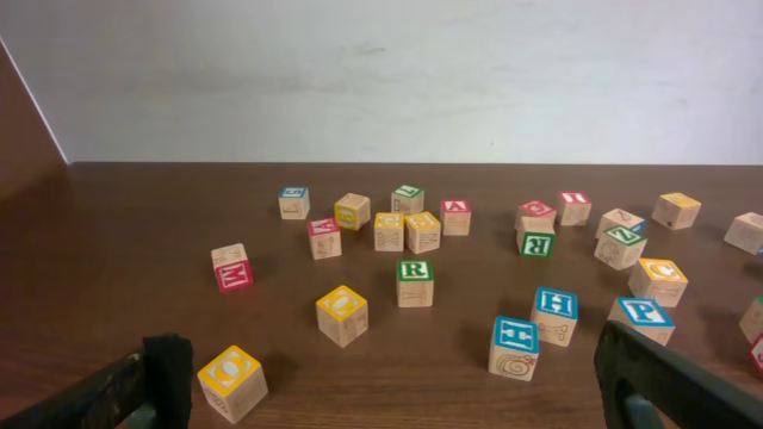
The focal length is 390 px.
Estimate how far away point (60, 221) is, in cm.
48.7
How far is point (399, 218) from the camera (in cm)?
41.4
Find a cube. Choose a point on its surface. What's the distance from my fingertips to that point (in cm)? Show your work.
Where the fingertips would meet: pixel (377, 352), depth ≈ 9.5 cm
Cube: pixel (231, 377), depth ≈ 24.9 cm
Ahead = object depth − fingertip depth = 24.9 − 9.5 = 15.4 cm
Right of the fingertips ≈ -9.6 cm
Down from the fingertips ≈ 7.1 cm
Distance = √(ahead² + right² + down²) = √(15.4² + (-9.6)² + 7.1²) = 19.5 cm
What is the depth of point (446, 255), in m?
0.410
